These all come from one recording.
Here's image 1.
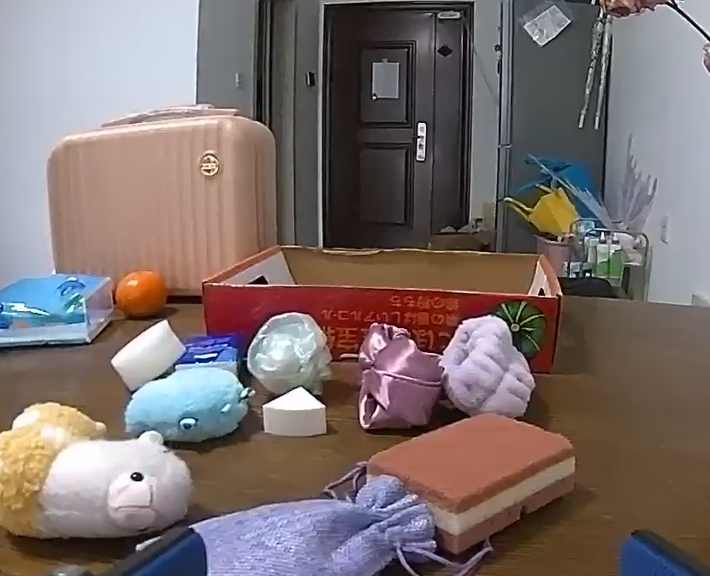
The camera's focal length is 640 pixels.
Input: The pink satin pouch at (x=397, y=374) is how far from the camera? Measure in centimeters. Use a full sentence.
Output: The pink satin pouch at (x=397, y=374) sits 43 centimetres from the camera.
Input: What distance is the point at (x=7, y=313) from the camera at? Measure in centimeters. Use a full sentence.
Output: The z-distance from the camera to the point at (x=7, y=313) is 63 centimetres.
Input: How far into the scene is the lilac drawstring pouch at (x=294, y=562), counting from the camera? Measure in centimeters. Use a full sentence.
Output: The camera is separated from the lilac drawstring pouch at (x=294, y=562) by 23 centimetres.
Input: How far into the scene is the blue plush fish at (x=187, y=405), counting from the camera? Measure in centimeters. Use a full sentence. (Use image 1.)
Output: From the lens, the blue plush fish at (x=187, y=405) is about 41 centimetres away.
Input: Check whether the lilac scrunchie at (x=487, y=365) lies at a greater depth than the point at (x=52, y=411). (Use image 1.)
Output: Yes.
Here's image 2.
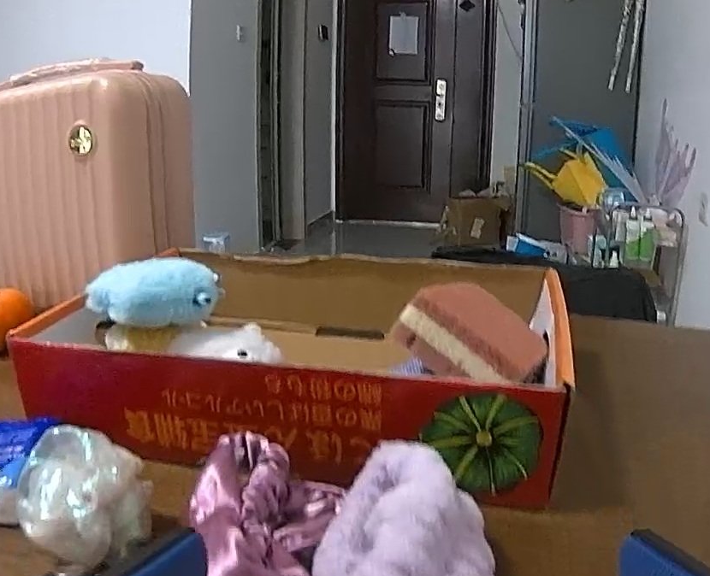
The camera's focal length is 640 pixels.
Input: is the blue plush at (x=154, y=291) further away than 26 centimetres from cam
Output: Yes.
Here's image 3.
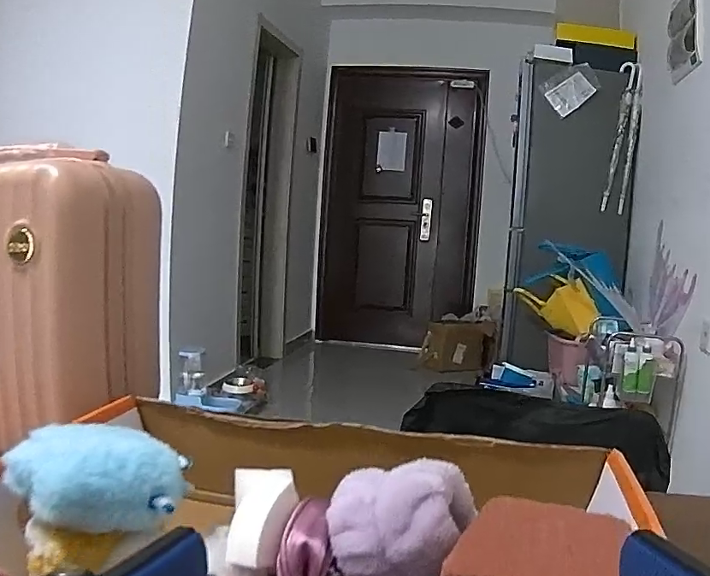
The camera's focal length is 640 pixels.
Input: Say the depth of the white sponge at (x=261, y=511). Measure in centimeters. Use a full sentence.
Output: The distance between the lens and the white sponge at (x=261, y=511) is 26 centimetres.
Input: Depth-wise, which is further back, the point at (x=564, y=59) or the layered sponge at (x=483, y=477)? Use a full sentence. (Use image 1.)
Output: Out of the point at (x=564, y=59) and the layered sponge at (x=483, y=477), the one further from the camera is the point at (x=564, y=59).
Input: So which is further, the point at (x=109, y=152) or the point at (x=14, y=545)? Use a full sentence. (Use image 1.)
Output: Depth comparison of the point at (x=109, y=152) and the point at (x=14, y=545): the farther is the point at (x=109, y=152).
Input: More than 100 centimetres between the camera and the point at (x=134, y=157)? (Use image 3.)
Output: Yes.
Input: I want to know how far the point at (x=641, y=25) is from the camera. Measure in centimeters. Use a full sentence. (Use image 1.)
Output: The camera is separated from the point at (x=641, y=25) by 224 centimetres.
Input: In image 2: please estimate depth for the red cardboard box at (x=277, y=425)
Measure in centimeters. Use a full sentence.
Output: The depth of the red cardboard box at (x=277, y=425) is 32 centimetres.
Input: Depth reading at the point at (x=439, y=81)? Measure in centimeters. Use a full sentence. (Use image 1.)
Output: Looking through the camera, the point at (x=439, y=81) is about 485 centimetres away.
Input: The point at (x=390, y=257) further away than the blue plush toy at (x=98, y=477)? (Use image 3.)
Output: Yes.
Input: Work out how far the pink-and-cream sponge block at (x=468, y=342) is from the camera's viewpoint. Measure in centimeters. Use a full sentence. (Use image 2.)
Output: The estimated depth of the pink-and-cream sponge block at (x=468, y=342) from the camera is 32 centimetres.
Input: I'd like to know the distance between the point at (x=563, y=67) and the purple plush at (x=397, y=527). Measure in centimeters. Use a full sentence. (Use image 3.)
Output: Measured point to point, the point at (x=563, y=67) and the purple plush at (x=397, y=527) are 290 centimetres apart.
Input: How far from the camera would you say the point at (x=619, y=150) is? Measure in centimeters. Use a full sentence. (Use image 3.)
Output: The camera sees the point at (x=619, y=150) at a depth of 271 centimetres.
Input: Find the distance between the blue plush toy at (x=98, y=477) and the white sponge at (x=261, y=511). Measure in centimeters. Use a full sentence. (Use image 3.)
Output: The direct distance between the blue plush toy at (x=98, y=477) and the white sponge at (x=261, y=511) works out to 7 centimetres.
